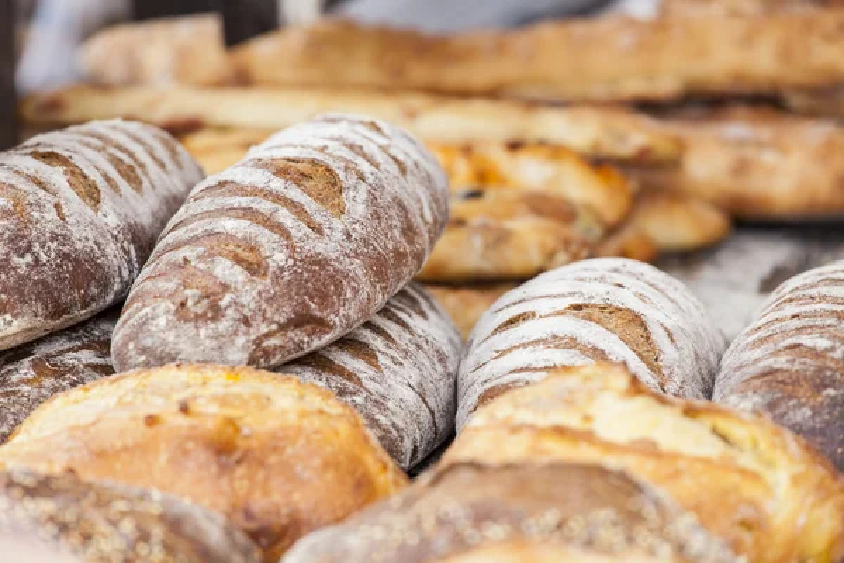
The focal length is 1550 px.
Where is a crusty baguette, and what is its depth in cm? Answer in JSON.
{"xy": [370, 103], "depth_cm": 138.2}
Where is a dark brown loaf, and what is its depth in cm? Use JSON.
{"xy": [287, 247], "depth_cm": 82.0}
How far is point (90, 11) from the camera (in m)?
1.839
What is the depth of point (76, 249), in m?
0.831
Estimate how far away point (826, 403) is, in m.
0.766
